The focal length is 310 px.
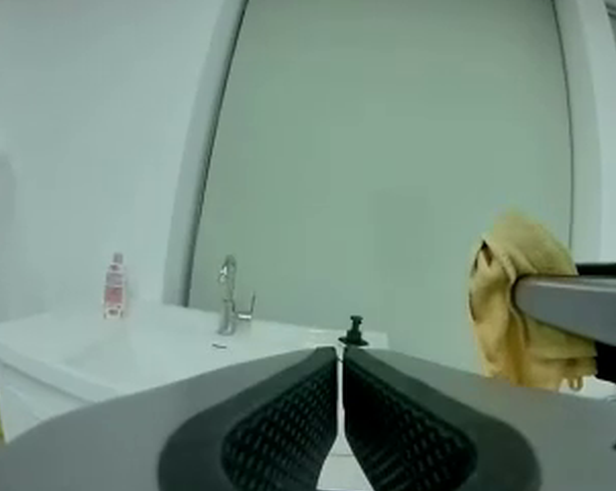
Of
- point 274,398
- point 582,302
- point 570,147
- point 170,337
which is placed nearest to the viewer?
point 274,398

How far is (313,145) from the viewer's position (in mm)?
1138

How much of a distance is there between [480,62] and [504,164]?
1.543 ft

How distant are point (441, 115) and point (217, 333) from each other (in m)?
1.14

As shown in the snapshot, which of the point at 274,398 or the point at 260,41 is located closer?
the point at 274,398

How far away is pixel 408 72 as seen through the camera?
1093mm

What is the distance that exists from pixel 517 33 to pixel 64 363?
2027 millimetres

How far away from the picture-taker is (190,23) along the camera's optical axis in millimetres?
1005

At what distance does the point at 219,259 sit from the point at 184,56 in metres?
0.80

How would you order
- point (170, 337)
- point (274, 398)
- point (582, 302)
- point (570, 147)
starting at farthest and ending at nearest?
point (570, 147) > point (170, 337) > point (582, 302) > point (274, 398)

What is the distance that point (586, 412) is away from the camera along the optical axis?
51 millimetres

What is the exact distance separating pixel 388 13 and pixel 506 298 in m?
1.41

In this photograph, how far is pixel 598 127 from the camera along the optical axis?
2.936 ft

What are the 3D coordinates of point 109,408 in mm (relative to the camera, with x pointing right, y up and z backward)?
(-49, -42, -68)

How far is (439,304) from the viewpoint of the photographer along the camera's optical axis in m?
1.12

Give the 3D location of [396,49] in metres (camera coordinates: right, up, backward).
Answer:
(0.367, 0.816, -1.092)

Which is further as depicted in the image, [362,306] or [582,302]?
[362,306]

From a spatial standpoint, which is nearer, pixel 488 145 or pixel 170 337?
pixel 170 337

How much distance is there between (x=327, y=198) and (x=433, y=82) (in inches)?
26.01

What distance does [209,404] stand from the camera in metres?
0.07

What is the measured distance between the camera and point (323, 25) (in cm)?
111.3

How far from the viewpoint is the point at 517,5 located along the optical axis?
1.02 meters

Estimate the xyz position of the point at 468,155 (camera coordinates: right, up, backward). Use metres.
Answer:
(0.635, 0.344, -1.089)
